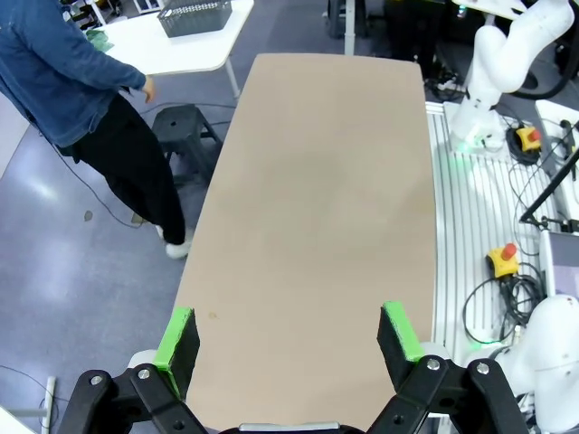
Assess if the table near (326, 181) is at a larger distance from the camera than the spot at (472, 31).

No.

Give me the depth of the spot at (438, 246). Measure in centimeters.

88.0 cm.

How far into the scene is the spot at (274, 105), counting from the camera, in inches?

38.9 in.

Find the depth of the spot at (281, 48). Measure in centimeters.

251.4 cm.

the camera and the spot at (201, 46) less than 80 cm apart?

No.

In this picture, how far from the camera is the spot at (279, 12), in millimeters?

2801 mm.

